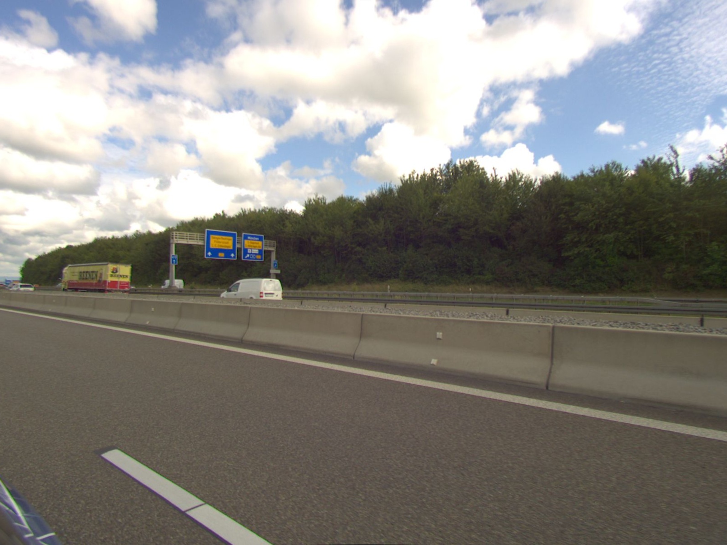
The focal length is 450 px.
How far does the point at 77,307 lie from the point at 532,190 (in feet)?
148

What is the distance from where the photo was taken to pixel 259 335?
10188 mm

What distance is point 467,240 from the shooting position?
53.5m

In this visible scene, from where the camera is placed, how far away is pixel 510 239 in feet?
185

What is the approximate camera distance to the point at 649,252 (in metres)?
44.3

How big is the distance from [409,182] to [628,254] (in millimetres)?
32780

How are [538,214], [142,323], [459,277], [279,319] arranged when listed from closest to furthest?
[279,319]
[142,323]
[538,214]
[459,277]

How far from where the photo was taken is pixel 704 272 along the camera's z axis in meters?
38.4

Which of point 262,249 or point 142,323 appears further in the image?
point 262,249

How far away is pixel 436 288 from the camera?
55.7 meters

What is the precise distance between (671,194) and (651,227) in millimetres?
3223

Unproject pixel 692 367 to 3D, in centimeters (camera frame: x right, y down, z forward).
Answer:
(367, 103, 502)

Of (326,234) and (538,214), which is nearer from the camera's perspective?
(538,214)

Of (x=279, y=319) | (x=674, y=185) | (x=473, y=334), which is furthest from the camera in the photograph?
(x=674, y=185)

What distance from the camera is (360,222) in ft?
219

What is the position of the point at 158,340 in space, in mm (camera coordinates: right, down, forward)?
(-5118, 1665, 11409)

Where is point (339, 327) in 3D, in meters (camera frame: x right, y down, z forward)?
(-0.45, 1.02, 8.71)

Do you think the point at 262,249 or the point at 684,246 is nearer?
the point at 684,246

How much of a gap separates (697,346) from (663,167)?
1776 inches

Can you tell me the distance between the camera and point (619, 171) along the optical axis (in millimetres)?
50993

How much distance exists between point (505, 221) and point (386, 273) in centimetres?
1793

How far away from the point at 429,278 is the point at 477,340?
50931 mm

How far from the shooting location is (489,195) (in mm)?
55809
